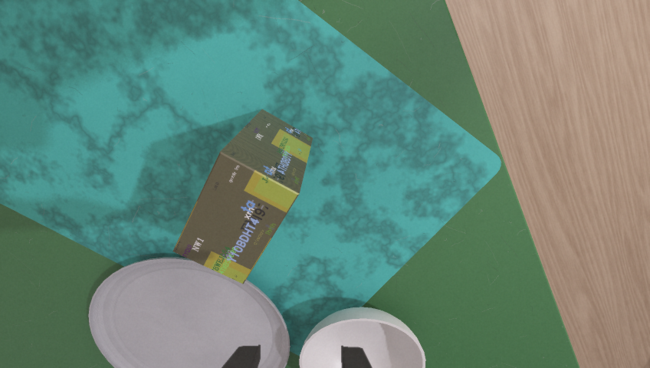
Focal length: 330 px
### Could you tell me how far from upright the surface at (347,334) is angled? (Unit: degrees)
90°

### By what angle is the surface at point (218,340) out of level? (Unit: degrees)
0°

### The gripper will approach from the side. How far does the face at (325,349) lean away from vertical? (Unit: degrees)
51°

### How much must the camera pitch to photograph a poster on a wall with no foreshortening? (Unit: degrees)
65°

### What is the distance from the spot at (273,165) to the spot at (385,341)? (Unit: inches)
12 in

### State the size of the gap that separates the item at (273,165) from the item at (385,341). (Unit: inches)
5 in

